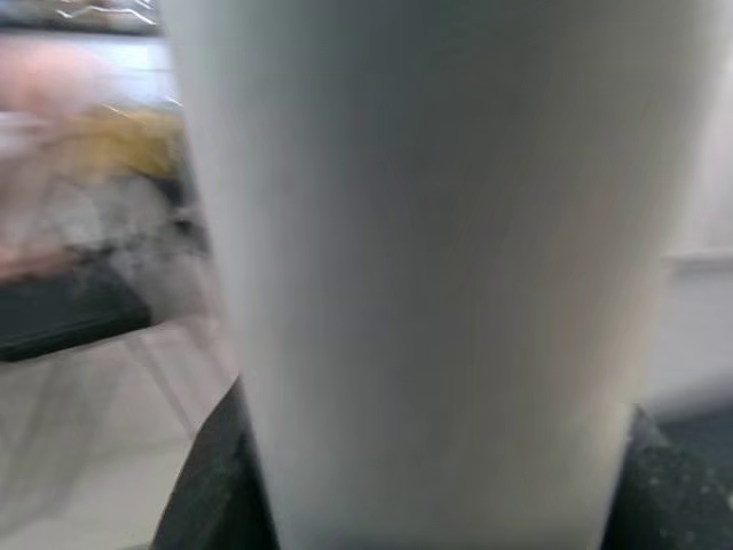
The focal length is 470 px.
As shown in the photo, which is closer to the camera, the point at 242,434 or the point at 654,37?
the point at 654,37

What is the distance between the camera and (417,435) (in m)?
0.061

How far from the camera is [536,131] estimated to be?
45mm

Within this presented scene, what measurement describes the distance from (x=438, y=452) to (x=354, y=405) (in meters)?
0.013

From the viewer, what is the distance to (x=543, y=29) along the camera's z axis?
4.2cm

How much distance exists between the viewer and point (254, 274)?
61 millimetres

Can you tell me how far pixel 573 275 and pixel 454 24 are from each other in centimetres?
2.9

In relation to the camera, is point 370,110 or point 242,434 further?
point 242,434

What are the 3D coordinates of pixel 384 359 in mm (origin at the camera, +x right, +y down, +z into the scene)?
(2, 11, 56)

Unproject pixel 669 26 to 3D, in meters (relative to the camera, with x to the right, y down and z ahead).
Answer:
(0.028, -0.023, 0.043)

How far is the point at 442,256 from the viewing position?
50mm

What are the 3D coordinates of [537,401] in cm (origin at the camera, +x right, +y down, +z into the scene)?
(2.1, 1.6, 5.8)

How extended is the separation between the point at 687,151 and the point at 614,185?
0.034 feet

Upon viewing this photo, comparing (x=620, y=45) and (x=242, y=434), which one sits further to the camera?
(x=242, y=434)

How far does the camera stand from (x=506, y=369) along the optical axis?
0.182 feet

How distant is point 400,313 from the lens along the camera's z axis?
53 mm

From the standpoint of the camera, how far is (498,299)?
51 millimetres

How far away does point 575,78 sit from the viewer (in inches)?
1.70
